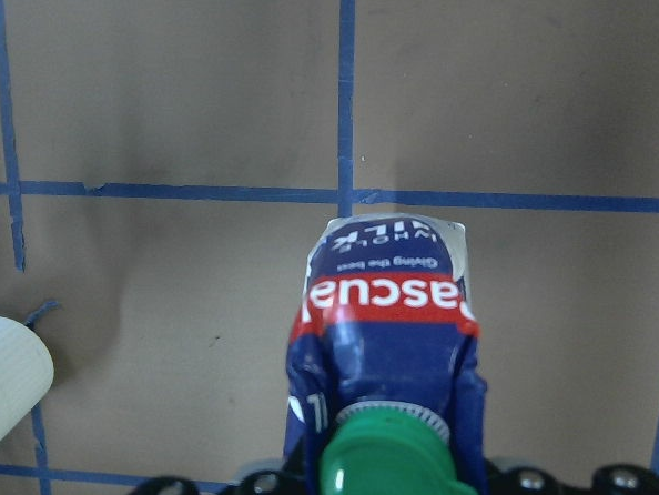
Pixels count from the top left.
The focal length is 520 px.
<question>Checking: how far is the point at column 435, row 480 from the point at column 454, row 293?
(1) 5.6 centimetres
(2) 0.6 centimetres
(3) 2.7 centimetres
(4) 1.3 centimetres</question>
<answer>1</answer>
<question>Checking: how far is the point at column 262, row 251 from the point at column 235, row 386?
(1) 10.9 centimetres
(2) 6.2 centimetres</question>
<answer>1</answer>
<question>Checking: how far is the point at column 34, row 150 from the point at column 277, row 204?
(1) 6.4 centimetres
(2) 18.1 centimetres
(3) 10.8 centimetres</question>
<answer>2</answer>
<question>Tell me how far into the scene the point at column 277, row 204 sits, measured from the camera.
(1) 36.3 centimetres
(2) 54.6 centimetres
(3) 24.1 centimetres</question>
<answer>1</answer>
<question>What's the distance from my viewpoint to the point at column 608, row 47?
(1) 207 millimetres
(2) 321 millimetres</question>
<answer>2</answer>
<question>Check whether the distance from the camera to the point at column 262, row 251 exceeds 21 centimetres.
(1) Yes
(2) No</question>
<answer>1</answer>
